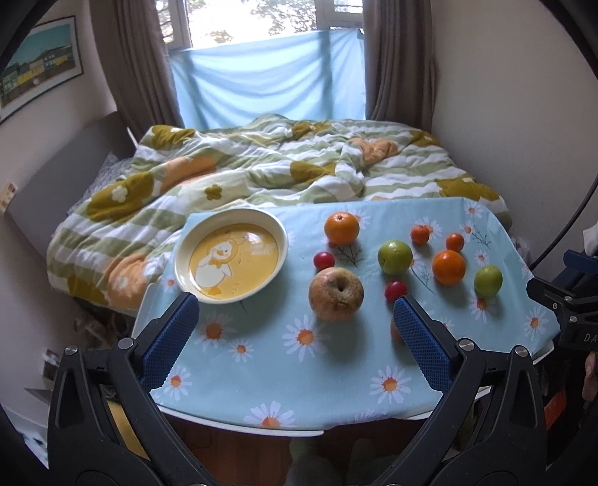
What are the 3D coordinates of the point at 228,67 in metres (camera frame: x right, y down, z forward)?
(-0.459, -1.078, 1.211)

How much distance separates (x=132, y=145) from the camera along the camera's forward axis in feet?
4.22

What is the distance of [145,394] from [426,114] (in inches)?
65.18

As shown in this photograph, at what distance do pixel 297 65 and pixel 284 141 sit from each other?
62.8 centimetres

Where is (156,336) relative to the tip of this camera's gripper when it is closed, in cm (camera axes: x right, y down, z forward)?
(-5.4, 0.7, -6.0)

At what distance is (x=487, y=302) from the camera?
27.0 centimetres

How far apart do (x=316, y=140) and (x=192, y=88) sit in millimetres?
1011

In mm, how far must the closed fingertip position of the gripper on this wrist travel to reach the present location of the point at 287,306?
207

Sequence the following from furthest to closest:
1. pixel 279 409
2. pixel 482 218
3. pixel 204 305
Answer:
pixel 482 218 → pixel 204 305 → pixel 279 409

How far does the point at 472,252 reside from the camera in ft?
1.12

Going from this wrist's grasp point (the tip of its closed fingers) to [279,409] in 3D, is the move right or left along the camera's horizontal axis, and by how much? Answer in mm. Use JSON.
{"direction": "left", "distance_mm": 22}

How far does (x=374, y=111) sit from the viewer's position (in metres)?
1.34

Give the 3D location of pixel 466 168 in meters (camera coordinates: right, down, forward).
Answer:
(0.901, -0.323, 0.958)

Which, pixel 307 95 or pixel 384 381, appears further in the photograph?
pixel 307 95

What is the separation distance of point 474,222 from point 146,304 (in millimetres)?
647

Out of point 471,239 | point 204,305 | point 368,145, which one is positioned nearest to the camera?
point 204,305

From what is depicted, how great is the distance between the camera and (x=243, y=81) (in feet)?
4.25

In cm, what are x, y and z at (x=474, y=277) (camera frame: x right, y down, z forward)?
(30.8, 8.5, 30.8)

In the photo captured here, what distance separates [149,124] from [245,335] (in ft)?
5.12

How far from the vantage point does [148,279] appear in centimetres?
59.3

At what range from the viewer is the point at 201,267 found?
372 millimetres

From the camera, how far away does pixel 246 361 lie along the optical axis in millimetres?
264

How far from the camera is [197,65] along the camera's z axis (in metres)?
1.16

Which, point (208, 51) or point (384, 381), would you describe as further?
point (208, 51)

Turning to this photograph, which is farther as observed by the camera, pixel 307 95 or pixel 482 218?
pixel 307 95

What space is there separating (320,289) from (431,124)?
1.49 meters

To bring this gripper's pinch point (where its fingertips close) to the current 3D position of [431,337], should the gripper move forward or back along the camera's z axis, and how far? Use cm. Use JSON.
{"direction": "back", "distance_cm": 5.8}
